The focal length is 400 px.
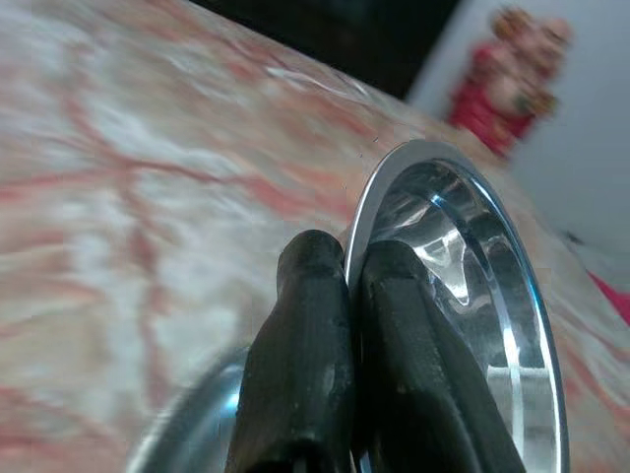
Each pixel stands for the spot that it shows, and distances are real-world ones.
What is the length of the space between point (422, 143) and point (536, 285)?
0.349ft

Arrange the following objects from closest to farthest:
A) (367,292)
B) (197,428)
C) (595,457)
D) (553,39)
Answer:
(367,292), (197,428), (595,457), (553,39)

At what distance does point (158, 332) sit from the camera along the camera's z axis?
20.8cm

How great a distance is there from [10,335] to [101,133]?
0.185 metres

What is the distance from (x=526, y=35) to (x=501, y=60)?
105 mm

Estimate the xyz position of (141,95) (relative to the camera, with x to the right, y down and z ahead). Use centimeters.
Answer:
(-16.8, -13.3, 37.9)

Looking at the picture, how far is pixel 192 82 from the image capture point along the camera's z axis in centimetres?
45.0

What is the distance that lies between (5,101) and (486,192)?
0.335 metres

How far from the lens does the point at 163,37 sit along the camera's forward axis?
51.0 centimetres

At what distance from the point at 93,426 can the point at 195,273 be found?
0.333 feet

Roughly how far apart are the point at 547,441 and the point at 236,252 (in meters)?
0.205

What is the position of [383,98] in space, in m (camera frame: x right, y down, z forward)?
(0.128, -0.258, 0.750)

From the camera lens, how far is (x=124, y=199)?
268 millimetres

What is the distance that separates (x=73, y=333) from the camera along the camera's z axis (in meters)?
0.189

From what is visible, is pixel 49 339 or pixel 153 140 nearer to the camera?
pixel 49 339

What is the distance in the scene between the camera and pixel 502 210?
0.579ft

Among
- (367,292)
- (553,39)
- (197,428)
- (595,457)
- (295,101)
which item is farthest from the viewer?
(553,39)

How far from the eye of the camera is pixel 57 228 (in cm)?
22.8

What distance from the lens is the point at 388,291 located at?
0.074m

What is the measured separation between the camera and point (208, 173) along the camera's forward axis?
0.331 meters

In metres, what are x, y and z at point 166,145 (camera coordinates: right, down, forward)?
(-0.127, -0.075, 0.335)

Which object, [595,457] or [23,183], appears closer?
[23,183]

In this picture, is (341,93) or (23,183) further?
(341,93)
